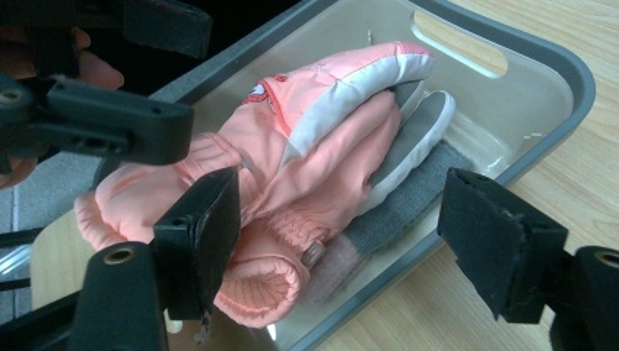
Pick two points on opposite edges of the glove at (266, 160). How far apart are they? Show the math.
Physical size ≈ 5.2 cm
Edges: (236, 111), (291, 201)
Size in pixels = √((291 - 236)² + (201 - 111)²) = 105 px
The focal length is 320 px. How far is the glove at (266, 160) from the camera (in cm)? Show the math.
Depth = focal length · physical size / size in pixels = 320 · 5.2 / 105 = 15.8 cm
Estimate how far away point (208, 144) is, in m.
0.14
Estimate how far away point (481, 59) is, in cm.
22.1
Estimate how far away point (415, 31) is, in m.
0.25
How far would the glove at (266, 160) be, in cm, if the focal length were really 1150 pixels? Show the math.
Depth = focal length · physical size / size in pixels = 1150 · 5.2 / 105 = 57.0 cm
